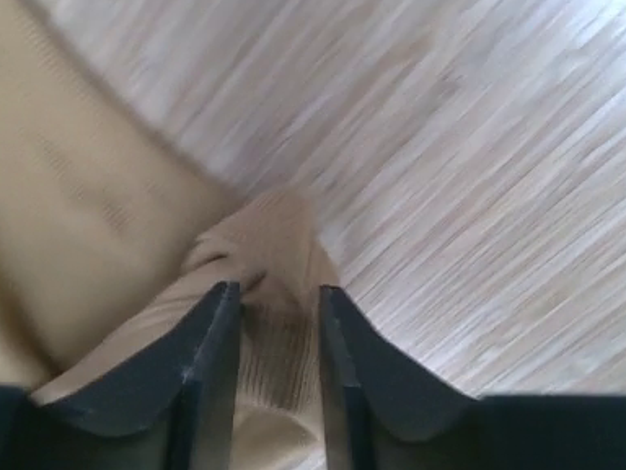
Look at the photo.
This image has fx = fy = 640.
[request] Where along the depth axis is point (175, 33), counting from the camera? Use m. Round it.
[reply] 0.17 m
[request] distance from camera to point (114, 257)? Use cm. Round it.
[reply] 20 cm
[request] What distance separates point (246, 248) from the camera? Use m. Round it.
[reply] 0.17 m
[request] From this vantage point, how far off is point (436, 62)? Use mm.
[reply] 161 mm
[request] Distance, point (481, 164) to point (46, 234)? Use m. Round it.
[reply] 0.14 m
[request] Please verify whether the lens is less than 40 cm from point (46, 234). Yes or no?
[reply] Yes
